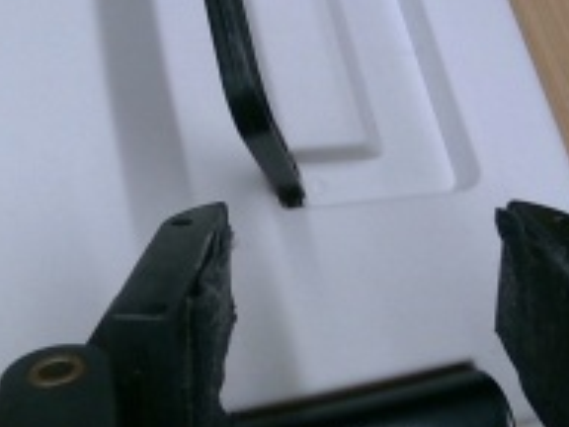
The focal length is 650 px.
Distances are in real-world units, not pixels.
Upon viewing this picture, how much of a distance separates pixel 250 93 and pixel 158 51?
5.2cm

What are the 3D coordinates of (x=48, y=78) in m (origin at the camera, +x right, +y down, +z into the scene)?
(-0.055, -0.032, 0.153)

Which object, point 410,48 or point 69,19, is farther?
point 410,48

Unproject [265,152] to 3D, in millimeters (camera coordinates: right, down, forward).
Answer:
(-4, -12, 132)

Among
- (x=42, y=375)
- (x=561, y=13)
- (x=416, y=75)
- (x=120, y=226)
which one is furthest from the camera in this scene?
(x=561, y=13)

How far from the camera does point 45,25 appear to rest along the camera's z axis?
15.8 cm

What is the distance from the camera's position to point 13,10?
157mm

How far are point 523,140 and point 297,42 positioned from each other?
7.1 centimetres

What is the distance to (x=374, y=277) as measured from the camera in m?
0.15

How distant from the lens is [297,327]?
145 millimetres

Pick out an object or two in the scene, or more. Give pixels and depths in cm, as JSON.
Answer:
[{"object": "lid", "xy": [7, 87], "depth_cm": 15.0}]

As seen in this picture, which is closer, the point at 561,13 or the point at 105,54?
the point at 105,54

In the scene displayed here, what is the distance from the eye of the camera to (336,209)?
16.0cm

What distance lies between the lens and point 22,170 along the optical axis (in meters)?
0.14

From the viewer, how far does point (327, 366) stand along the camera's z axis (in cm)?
14.4

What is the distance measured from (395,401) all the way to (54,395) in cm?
9.0

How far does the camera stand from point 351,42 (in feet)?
0.60

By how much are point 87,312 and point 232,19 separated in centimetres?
6.5
